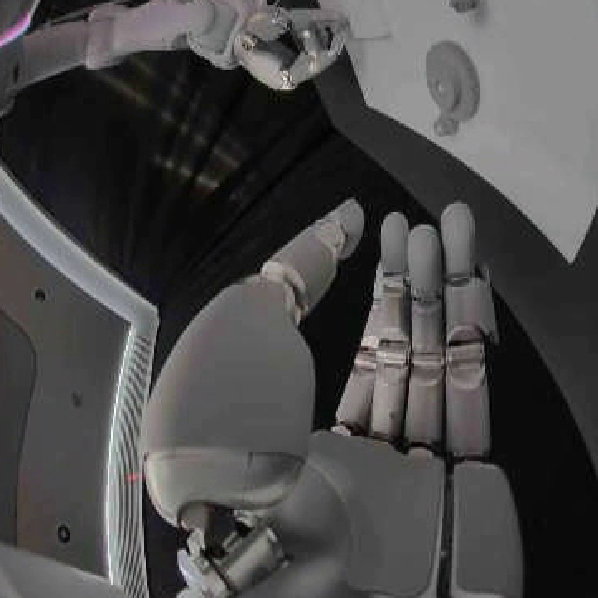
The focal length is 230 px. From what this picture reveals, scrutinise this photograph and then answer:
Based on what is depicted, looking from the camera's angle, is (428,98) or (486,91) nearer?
(486,91)

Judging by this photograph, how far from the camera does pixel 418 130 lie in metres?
0.25

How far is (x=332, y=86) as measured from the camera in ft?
1.59

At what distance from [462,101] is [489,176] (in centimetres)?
7.0

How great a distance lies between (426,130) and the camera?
23.4 cm

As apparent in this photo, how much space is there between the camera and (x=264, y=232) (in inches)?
55.04

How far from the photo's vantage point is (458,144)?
18.4cm

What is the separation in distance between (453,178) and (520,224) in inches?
4.50

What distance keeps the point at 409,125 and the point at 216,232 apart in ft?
5.24

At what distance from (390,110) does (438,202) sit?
0.15 m

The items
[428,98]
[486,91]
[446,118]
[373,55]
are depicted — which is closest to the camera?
[486,91]

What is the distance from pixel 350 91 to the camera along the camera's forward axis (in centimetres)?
40.5

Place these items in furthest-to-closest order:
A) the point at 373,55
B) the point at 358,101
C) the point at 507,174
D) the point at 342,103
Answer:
the point at 342,103 > the point at 358,101 > the point at 373,55 > the point at 507,174

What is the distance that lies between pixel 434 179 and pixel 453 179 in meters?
0.05

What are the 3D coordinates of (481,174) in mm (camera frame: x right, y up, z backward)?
(188, 107, -171)

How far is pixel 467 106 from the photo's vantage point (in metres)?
0.13

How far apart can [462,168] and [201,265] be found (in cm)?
174.1

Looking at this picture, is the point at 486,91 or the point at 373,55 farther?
the point at 373,55

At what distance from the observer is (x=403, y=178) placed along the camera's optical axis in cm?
39.0

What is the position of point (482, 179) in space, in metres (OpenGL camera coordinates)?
(0.195, 0.106, -0.176)

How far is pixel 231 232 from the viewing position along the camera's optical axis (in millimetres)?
1624

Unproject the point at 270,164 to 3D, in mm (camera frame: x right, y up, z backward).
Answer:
(-196, 701, -1370)

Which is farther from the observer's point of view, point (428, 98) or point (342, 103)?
point (342, 103)
